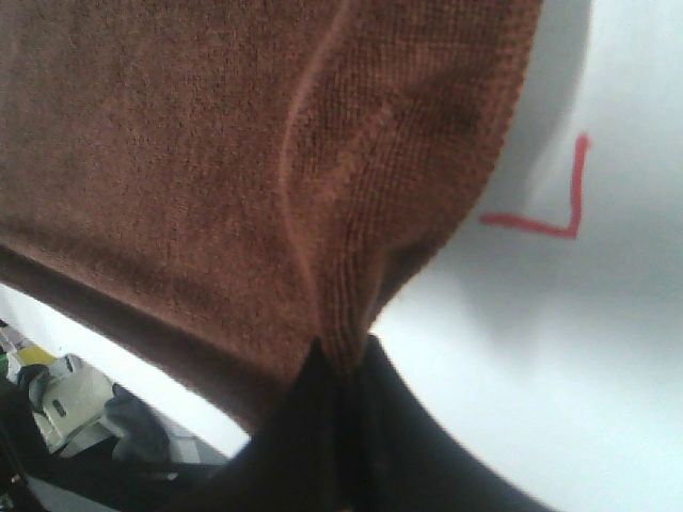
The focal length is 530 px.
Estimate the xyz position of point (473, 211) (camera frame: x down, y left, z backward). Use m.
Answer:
(-0.007, -0.033, -0.136)

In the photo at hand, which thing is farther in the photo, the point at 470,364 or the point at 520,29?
the point at 470,364

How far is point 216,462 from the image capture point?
314mm

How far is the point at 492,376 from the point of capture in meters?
0.156

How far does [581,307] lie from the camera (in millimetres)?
130

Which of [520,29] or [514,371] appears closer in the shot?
[520,29]

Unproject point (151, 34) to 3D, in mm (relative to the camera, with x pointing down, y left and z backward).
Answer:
(-68, 64, -180)

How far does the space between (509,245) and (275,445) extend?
0.082 metres

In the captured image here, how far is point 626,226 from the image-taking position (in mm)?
115

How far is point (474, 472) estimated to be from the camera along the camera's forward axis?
0.227 ft

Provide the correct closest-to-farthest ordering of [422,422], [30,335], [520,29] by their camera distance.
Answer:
[422,422]
[520,29]
[30,335]

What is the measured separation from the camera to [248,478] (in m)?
0.067

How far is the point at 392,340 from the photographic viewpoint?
6.91 inches

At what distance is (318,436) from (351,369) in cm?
2.3

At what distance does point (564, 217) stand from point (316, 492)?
8.7cm

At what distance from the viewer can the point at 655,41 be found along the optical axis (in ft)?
0.323

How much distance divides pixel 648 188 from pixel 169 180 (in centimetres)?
14.4
